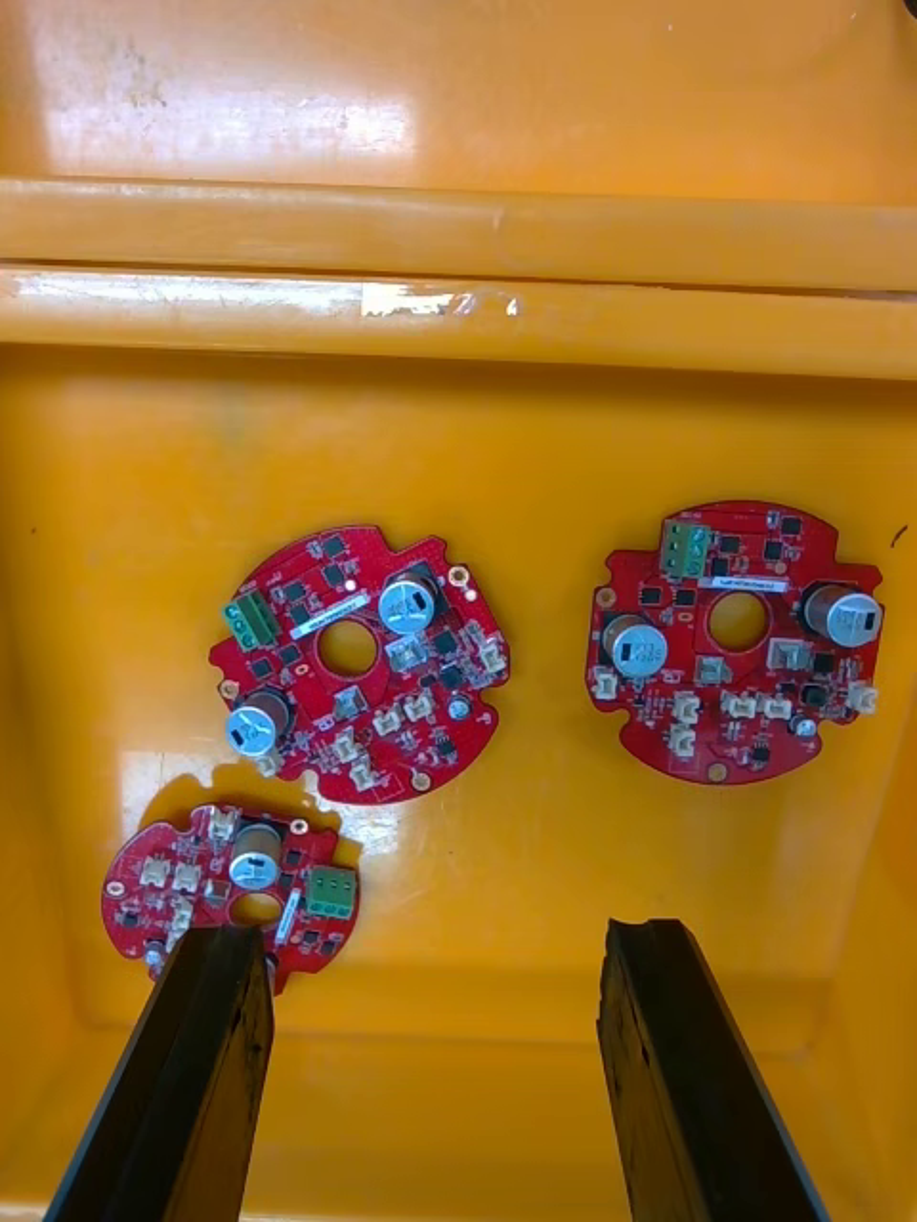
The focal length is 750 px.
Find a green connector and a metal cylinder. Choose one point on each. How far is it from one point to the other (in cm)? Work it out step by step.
Green connector: at (335, 892), depth: about 26.8 cm
Metal cylinder: at (845, 617), depth: about 21.5 cm
Difference across the image: about 18.4 cm
Depth difference = 26.8 - 21.5 = 5.3 cm
Total distance = sqrt(difference across the image^2 + depth difference^2) = sqrt(18.4^2 + 5.3^2) = 19.1 cm
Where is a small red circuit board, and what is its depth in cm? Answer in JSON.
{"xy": [157, 884], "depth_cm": 26.1}
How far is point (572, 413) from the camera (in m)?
0.22
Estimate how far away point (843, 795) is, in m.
0.26
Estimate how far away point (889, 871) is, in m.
0.26
